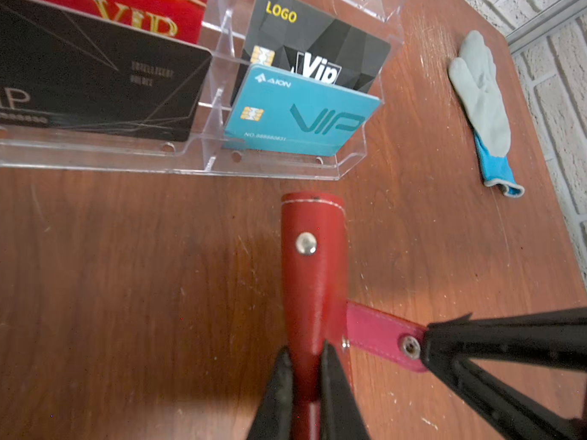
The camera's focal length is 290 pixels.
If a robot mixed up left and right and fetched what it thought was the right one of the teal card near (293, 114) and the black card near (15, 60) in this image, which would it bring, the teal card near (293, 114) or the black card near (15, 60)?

the black card

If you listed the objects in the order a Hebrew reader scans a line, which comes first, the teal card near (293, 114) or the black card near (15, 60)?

the teal card

